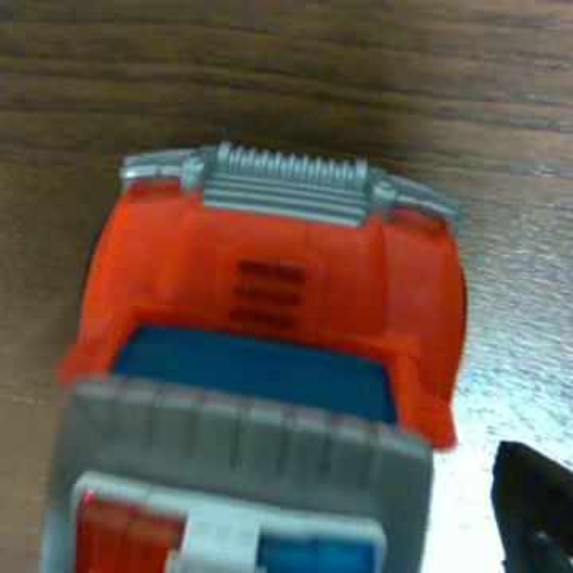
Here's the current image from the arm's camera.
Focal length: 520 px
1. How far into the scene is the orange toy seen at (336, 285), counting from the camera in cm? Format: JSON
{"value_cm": 6.9}
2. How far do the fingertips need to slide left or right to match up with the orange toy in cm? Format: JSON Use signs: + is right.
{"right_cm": 1.5}
